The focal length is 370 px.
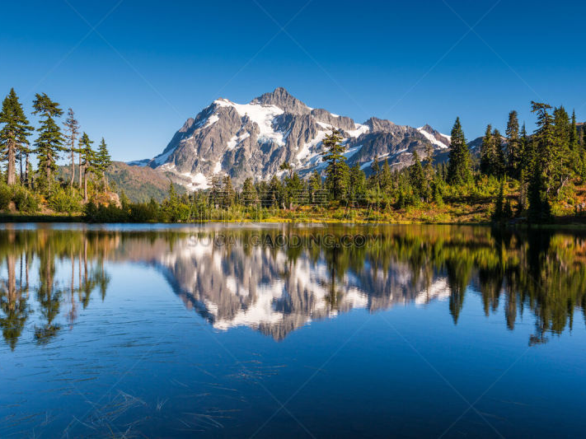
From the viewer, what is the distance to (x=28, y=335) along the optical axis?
9.83 m

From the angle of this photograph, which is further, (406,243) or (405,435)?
(406,243)

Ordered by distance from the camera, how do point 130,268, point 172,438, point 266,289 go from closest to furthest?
point 172,438 < point 266,289 < point 130,268

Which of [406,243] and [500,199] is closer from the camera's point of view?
[406,243]

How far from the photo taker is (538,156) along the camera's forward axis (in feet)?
263

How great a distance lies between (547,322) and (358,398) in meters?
8.51

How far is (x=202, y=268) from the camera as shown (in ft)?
70.8

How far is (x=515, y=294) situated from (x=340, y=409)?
40.9 feet

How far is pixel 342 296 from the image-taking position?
15.4 m

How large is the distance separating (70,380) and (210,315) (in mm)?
5237

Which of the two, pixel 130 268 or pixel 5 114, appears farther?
pixel 5 114

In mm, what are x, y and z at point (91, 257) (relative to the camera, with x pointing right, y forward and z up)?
(-13608, 24919, -2569)

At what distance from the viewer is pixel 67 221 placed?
7507 cm

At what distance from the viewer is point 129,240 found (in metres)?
38.0

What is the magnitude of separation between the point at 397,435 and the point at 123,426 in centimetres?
431

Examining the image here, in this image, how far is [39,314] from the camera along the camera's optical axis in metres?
11.8

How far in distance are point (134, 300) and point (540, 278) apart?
19.0 metres

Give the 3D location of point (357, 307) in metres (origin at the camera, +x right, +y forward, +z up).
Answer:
(2.34, 13.71, -3.22)

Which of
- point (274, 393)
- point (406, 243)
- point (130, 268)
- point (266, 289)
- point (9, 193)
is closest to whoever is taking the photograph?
point (274, 393)

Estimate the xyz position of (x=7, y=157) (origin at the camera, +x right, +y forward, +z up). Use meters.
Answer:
(-60.56, 77.92, 13.04)

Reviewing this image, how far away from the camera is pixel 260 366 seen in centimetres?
831

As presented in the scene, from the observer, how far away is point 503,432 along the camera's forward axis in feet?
19.7

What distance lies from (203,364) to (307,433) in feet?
11.0
